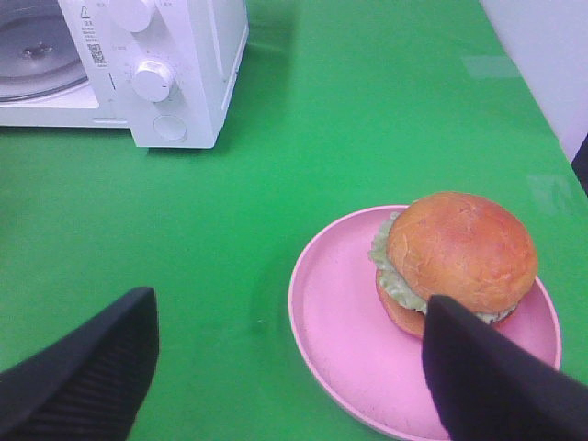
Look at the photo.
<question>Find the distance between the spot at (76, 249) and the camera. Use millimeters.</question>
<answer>456 mm</answer>
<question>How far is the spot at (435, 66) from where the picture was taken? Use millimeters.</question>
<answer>662 mm</answer>
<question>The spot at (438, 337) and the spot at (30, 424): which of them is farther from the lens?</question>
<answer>the spot at (438, 337)</answer>
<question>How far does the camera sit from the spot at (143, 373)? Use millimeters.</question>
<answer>109 mm</answer>
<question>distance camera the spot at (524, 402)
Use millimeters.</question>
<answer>78 mm</answer>
